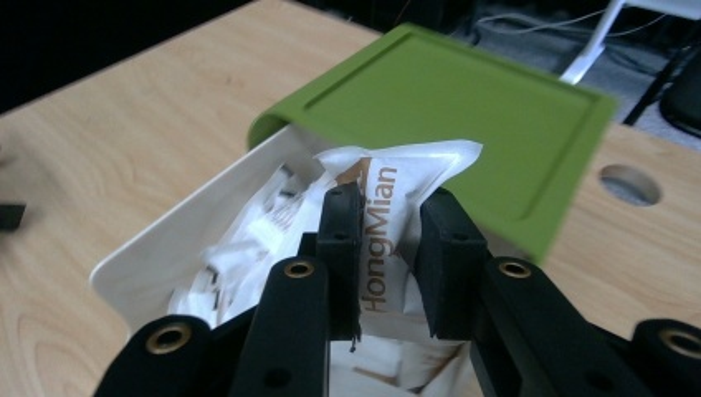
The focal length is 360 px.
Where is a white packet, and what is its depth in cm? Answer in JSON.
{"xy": [400, 172], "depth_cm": 9.3}
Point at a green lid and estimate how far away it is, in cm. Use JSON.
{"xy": [419, 90], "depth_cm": 19.9}
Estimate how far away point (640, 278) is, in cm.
26.1
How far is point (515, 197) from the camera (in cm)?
14.7
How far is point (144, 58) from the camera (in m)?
0.459
